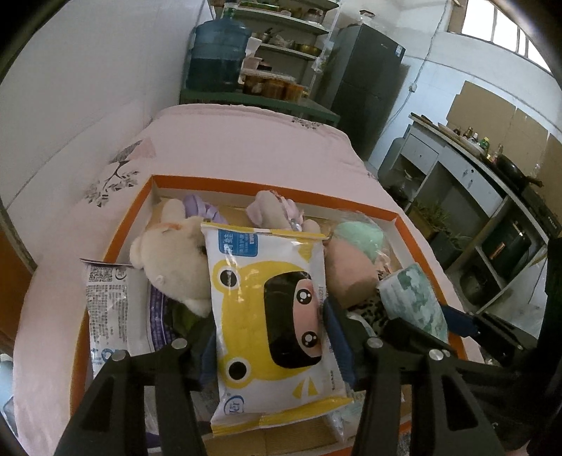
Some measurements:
farther object (the pink bed @ (228, 140) | the cream plush toy @ (176, 260))	pink bed
the white printed sachet @ (105, 306) depth (from camera) (cm)	8.2
nearer the camera, the yellow wet-wipe pack @ (271, 316) or the small pinkish plush @ (271, 207)	yellow wet-wipe pack
Distance (the cream plush toy @ (176, 260), the surface at (132, 212)) (cm)	9.6
the surface at (180, 346) observed depth (cm)	6.9
the pink bed @ (228, 140)–the yellow wet-wipe pack @ (271, 316) distance (cm)	35.2
the surface at (167, 248) distance from viewpoint (cm)	9.7
Euclidean distance the white printed sachet @ (105, 306) to the small pinkish plush @ (271, 207) (cm)	13.2
